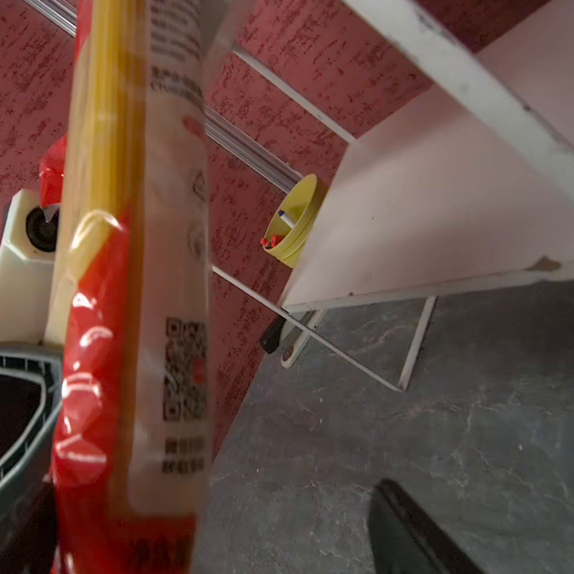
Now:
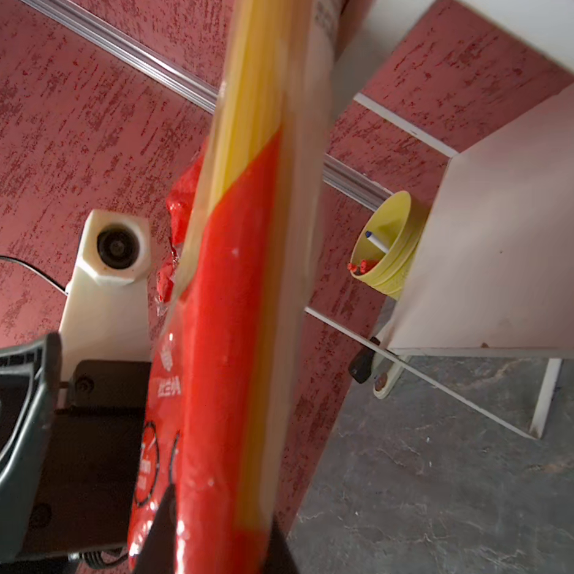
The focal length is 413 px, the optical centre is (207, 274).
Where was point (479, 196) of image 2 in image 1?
[364, 174]
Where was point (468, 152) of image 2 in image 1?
[362, 138]
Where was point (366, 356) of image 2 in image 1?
[275, 327]
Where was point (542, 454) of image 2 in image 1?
[405, 403]
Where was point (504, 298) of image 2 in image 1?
[369, 255]
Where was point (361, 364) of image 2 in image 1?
[270, 336]
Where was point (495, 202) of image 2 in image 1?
[374, 178]
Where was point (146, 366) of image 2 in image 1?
moved
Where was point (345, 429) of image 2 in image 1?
[255, 397]
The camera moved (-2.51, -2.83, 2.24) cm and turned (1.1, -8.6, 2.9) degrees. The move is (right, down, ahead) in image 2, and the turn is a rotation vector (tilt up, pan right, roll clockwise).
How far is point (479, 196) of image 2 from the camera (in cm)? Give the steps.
Match in image 1: (364, 174)
Lens distortion: small, but non-square pixels can throw off triangulation
Depth ≈ 33.4 cm
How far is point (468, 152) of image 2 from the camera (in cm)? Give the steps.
Match in image 1: (362, 138)
Lens distortion: small, but non-square pixels can throw off triangulation
Depth ≈ 38.2 cm
